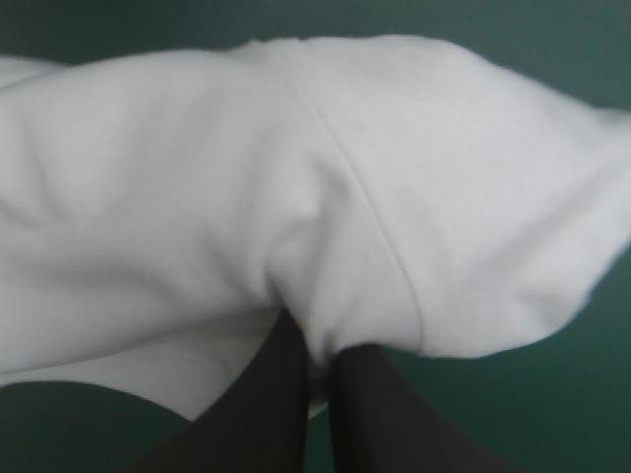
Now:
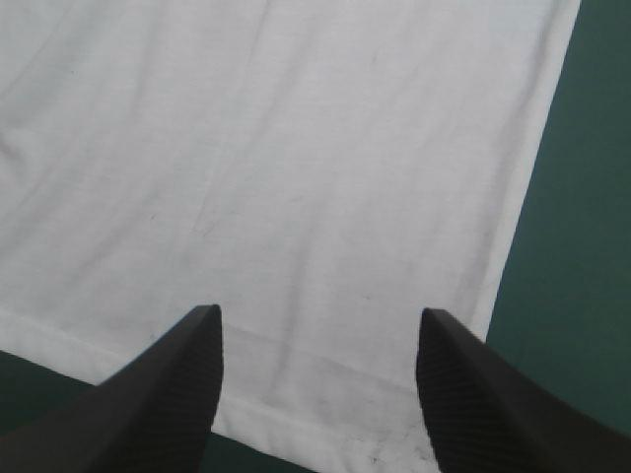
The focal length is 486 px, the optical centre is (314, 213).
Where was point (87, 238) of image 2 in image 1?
out of view
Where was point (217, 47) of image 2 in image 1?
out of view
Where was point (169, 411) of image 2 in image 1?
on the gripper
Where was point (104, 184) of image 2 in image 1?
out of view
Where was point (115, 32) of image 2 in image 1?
out of view
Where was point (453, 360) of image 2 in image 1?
on the gripper
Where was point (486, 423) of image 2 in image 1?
on the gripper
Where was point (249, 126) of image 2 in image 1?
out of view
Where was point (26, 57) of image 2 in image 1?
out of view
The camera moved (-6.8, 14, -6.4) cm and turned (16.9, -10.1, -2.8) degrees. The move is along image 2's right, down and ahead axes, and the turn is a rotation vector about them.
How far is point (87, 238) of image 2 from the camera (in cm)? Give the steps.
Same point in image 1: out of view, so can't triangulate
Depth by eye ≈ 27.6 cm
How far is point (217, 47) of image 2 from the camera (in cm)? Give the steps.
Same point in image 1: out of view, so can't triangulate
Depth by eye ≈ 25.6 cm
